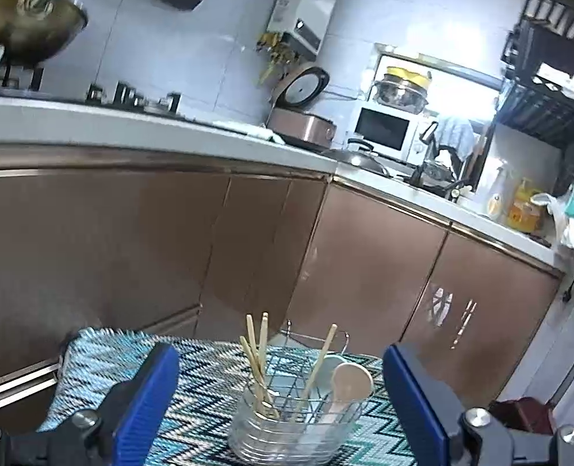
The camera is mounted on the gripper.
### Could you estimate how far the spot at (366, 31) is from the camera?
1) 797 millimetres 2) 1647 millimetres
2)

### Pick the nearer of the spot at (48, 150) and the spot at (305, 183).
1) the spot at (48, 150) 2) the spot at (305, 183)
1)

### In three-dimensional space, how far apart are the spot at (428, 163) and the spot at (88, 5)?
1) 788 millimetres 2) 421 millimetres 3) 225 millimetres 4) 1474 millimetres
4)

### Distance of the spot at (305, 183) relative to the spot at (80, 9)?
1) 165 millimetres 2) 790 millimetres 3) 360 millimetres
2)

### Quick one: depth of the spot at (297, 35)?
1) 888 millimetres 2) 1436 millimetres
2)

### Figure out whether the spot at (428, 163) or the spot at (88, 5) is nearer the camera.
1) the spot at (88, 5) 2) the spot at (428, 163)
1)

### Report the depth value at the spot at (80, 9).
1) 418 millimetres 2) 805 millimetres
1)

